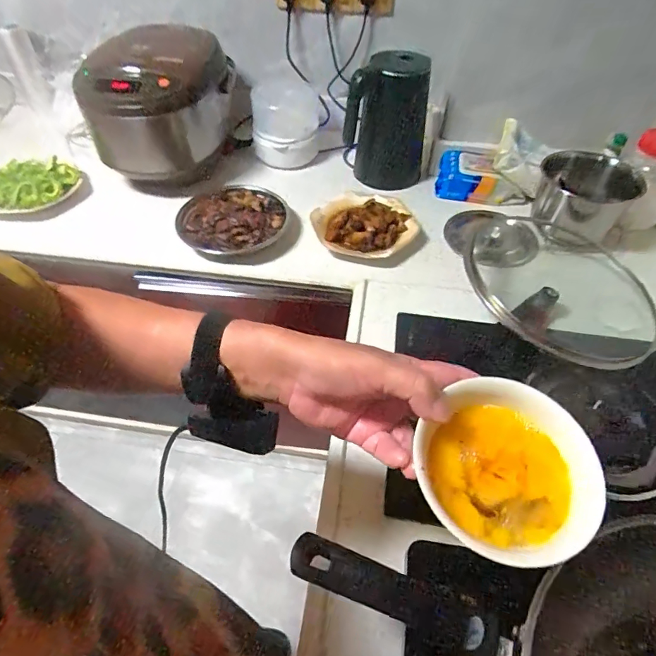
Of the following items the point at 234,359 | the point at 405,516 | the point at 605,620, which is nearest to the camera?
the point at 234,359

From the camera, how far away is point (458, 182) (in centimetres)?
97.1

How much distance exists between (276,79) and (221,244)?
595 mm

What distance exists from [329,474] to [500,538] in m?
0.323

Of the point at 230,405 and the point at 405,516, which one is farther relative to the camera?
the point at 405,516

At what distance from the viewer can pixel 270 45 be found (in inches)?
42.78

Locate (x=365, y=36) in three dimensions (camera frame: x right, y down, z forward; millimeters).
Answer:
(93, -720, 1077)

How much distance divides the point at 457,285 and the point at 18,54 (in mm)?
1241

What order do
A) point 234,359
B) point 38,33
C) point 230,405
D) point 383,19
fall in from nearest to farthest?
point 234,359 → point 230,405 → point 383,19 → point 38,33

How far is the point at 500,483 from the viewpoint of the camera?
275 millimetres

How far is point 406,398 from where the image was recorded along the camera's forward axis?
0.269 metres

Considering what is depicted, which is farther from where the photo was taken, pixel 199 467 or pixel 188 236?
pixel 199 467

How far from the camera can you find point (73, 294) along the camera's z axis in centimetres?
33.2

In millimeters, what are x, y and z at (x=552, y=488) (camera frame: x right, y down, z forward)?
(138, 99, 269)

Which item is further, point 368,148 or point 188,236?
point 368,148

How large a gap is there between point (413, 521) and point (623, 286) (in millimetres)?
621

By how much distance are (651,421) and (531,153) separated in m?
0.625

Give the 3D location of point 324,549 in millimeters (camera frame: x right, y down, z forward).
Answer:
(-3, 168, 330)

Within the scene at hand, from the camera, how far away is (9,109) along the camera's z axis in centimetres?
125.1

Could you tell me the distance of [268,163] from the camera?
41.00 inches

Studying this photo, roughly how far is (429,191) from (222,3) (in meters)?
0.722

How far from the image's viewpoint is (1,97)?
1245 mm

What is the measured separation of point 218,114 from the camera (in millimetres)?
992
